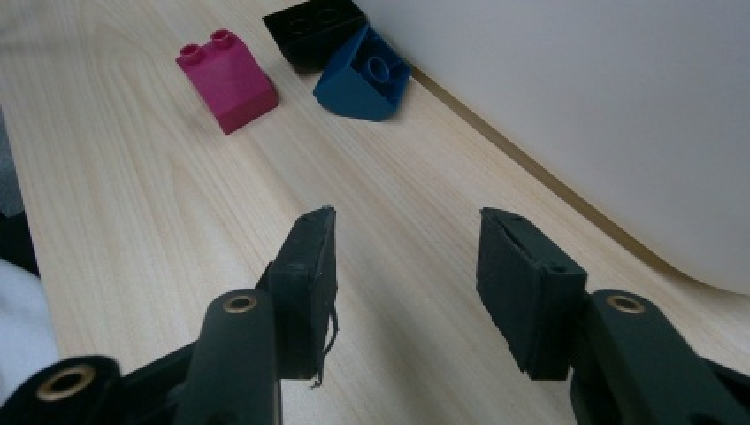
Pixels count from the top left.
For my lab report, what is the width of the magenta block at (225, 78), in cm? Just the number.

3.0

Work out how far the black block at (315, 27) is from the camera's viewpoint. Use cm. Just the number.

20.1

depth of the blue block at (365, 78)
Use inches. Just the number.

7.1

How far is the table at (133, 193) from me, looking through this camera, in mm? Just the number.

179

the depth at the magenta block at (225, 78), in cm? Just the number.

18.3

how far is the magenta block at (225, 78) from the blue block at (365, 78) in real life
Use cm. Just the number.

6.7

